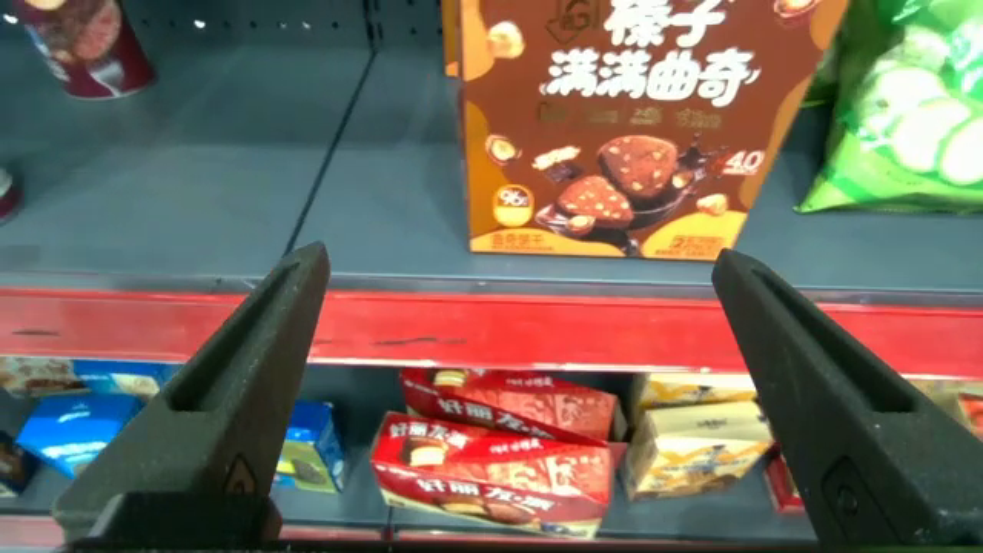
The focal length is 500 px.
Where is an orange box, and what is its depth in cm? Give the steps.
Pixel: (630, 114)
Edges: (464, 130), (790, 130)
Apparent size = 790 - 464 = 326 px
Physical size ≈ 14.5 cm
Distance from the camera = focal length * physical size / apparent size = 500 * 14.5 / 326 = 22.2 cm
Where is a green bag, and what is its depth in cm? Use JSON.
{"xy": [906, 106], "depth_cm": 27.2}
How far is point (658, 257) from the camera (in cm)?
28.3
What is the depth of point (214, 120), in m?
0.38
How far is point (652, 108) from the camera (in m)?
0.22
